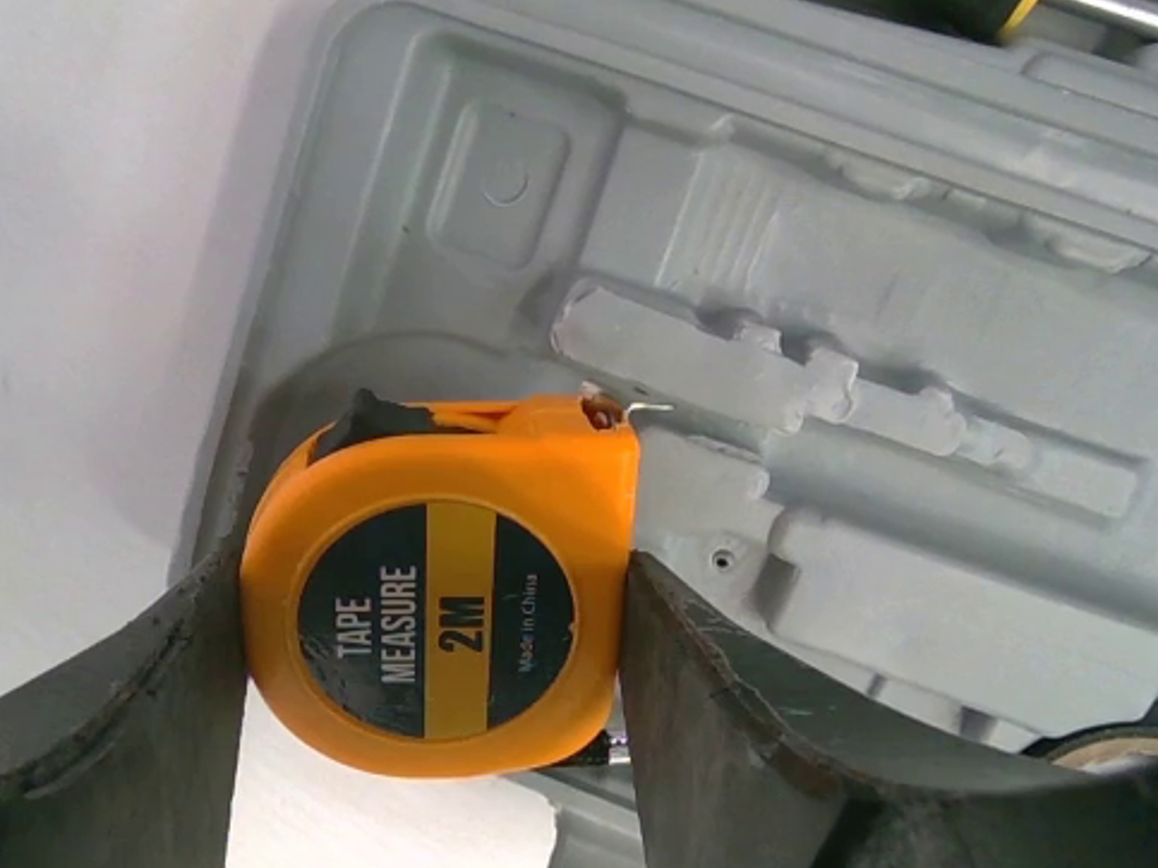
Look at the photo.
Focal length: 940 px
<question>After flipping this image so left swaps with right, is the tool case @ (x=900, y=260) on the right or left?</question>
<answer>left</answer>
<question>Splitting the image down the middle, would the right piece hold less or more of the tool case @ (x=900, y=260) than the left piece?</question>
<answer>more</answer>
